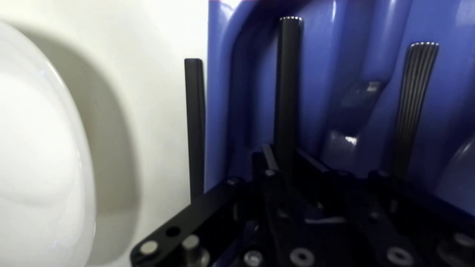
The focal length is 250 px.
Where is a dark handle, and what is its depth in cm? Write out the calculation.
Pixel: (288, 74)
Endpoints: (275, 98), (298, 99)
Apparent size = sqrt((298 - 275)**2 + (99 - 98)**2) = 23 px
True size ~ 1.3 cm
Distance = focal length * true size / apparent size = 250 * 1.3 / 23 = 14.1 cm
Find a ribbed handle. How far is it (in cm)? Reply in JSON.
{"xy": [417, 85], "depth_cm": 13.8}
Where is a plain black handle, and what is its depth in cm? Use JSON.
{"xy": [195, 122], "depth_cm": 17.2}
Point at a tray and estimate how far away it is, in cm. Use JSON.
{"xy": [315, 55], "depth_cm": 14.4}
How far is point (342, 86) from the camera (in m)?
0.147
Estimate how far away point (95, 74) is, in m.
0.181
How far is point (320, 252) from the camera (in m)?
0.072
